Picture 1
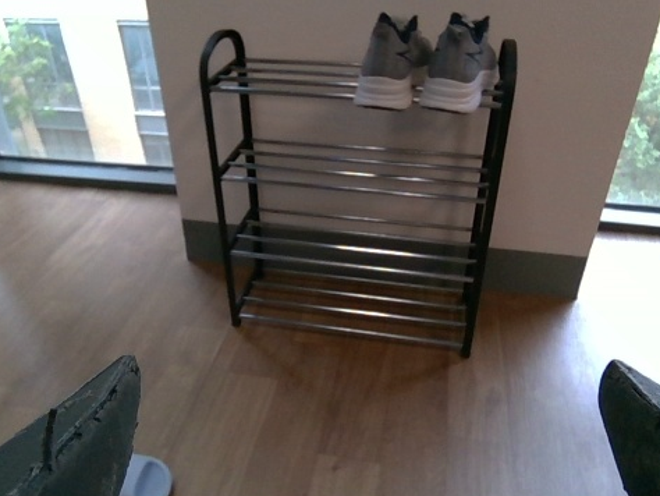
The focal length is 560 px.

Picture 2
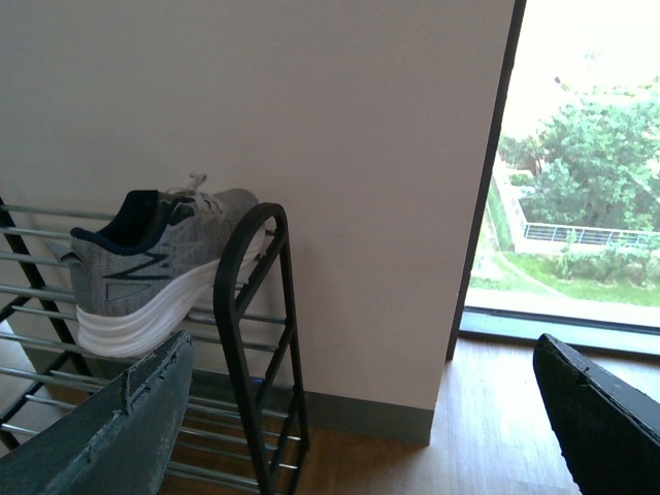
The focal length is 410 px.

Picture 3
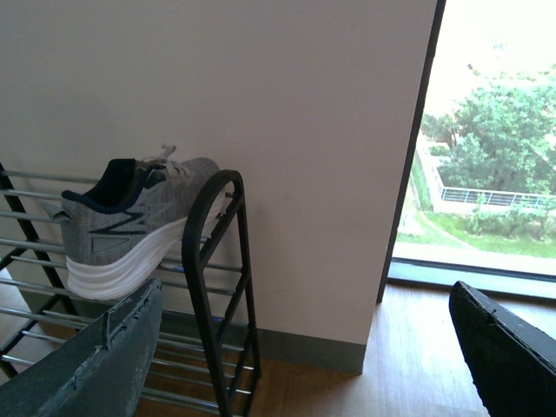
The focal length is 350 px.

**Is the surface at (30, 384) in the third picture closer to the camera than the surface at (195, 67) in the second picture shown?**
yes

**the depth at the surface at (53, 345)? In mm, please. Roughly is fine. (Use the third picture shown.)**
912 millimeters

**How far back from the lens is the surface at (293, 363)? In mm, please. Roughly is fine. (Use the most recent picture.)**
888 millimeters

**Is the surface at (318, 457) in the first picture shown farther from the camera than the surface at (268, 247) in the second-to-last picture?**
yes

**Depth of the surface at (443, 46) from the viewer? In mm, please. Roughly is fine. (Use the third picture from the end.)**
760 millimeters

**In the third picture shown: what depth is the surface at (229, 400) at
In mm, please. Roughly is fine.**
543 millimeters

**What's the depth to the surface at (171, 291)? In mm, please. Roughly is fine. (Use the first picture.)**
1182 millimeters

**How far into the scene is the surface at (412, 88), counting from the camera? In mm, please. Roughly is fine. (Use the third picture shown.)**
476 millimeters

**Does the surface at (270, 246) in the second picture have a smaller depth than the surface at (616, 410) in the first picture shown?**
no

